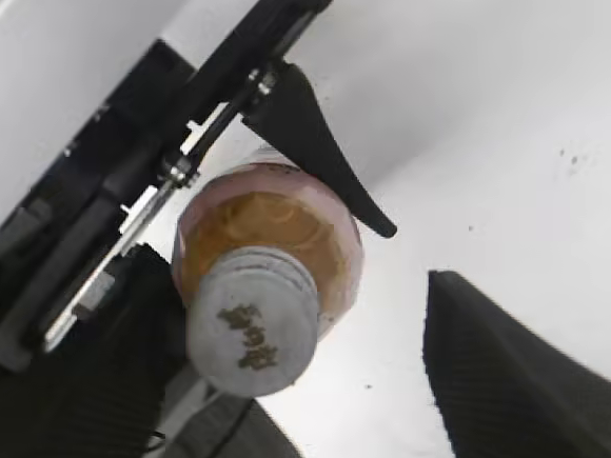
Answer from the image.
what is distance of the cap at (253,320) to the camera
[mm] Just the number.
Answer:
112
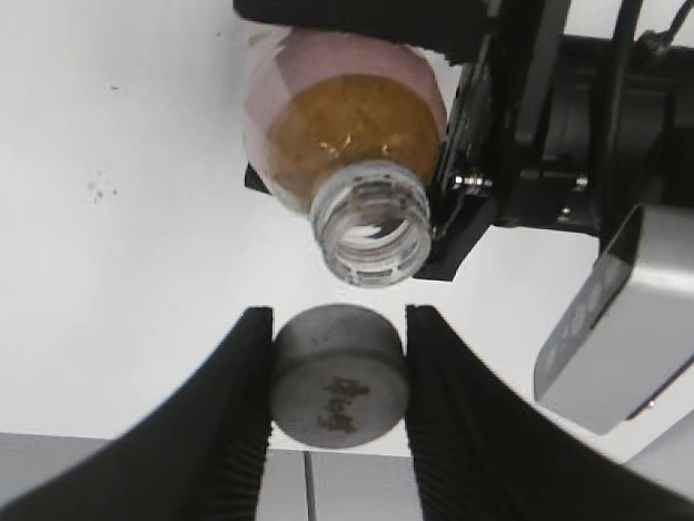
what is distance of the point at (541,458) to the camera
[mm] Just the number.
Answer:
68
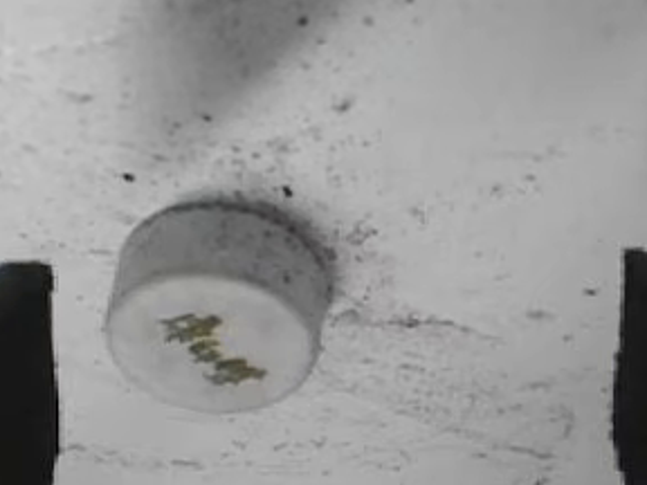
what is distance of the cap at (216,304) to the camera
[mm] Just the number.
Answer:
142
